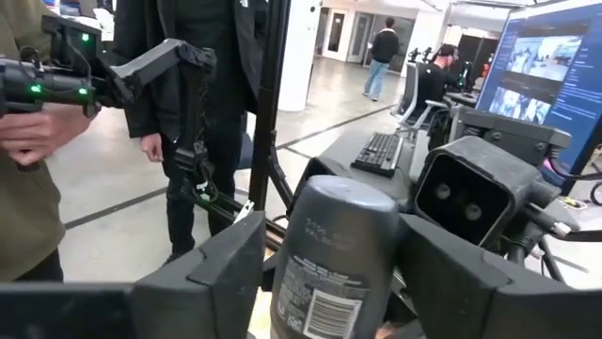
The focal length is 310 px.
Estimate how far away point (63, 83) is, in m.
0.355
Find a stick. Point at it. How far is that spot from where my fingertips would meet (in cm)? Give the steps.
Where the fingertips would meet: pixel (330, 223), depth ~ 10.9 cm
Stick: pixel (328, 254), depth ~ 8.9 cm
Forward = object depth - fingertip depth = 8.9 - 10.9 = -2.0 cm
Right of the fingertips ~ -0.2 cm
Down from the fingertips ~ 0.5 cm
Total distance = sqrt(forward**2 + right**2 + down**2) = sqrt((-2.0)**2 + (-0.2)**2 + 0.5**2) = 2.1 cm
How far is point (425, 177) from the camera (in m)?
0.164
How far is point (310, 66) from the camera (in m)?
4.528
